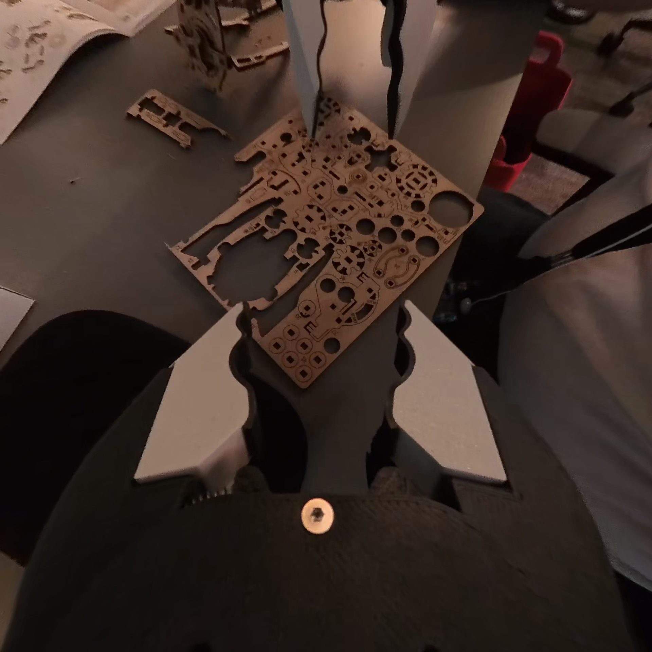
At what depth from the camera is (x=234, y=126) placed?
0.221 metres

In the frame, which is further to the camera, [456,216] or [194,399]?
[456,216]

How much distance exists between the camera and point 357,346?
174 millimetres

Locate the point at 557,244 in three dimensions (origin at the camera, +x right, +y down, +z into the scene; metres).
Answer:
(0.198, -0.070, 0.234)

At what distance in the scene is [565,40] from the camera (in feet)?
3.964

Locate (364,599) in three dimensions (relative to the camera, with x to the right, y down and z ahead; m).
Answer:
(0.006, 0.041, 0.041)

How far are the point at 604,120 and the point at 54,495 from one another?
63.9 centimetres

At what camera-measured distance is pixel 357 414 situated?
0.163 m

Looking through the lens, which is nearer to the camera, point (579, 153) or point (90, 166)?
point (90, 166)

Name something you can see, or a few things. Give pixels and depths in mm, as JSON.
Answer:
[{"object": "wooden sheet", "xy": [338, 225], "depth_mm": 193}]

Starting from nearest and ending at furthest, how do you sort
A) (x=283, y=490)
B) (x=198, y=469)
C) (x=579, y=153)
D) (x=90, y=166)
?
(x=198, y=469) → (x=283, y=490) → (x=90, y=166) → (x=579, y=153)

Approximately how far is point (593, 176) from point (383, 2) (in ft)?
1.131

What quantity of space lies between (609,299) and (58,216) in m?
0.397

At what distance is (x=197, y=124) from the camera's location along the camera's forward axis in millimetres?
217

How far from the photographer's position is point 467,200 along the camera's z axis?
0.651 ft

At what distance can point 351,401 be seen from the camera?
6.50 inches

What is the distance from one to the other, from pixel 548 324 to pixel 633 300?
0.167 ft

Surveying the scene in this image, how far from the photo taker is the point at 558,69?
2.595ft
